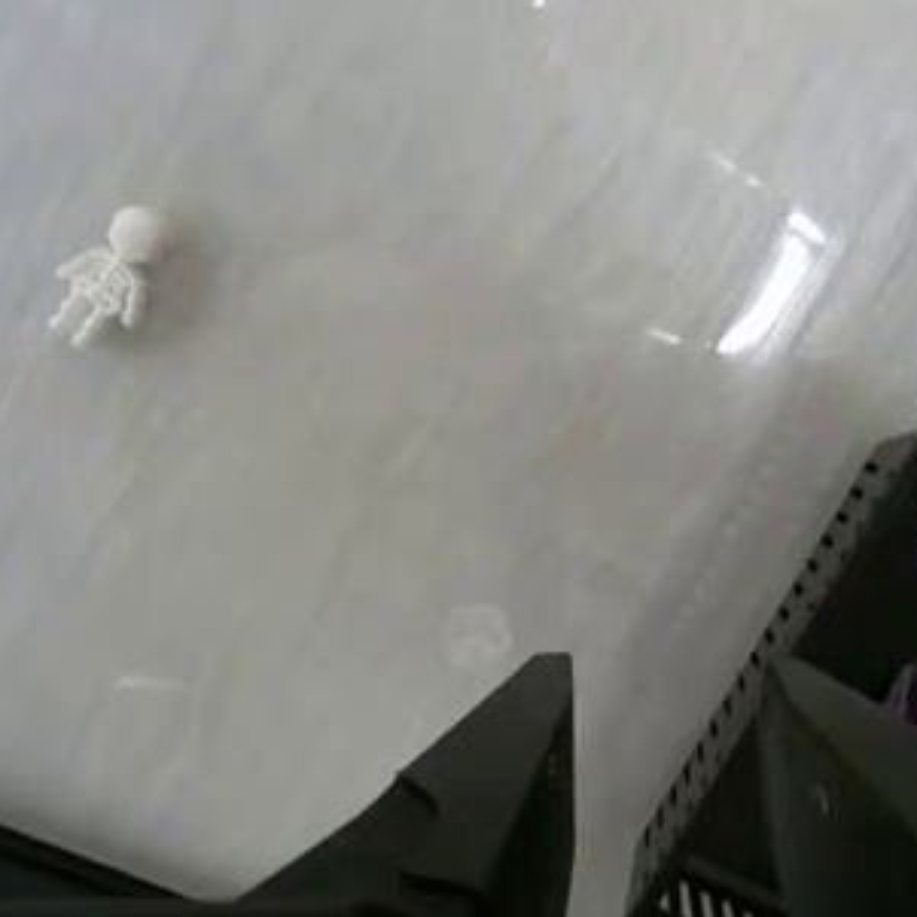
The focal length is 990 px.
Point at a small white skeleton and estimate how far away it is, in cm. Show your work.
Location: (108, 278)
Edge pixels: (83, 345), (126, 208)
Apparent span = √((126 - 83)² + (345 - 208)²) = 144 px
Real span ≈ 3.3 cm
Distance from the camera = focal length · real span / apparent span = 990 · 3.3 / 144 = 22.7 cm
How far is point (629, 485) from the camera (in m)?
0.25
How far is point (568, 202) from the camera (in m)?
0.23
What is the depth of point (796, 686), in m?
0.10
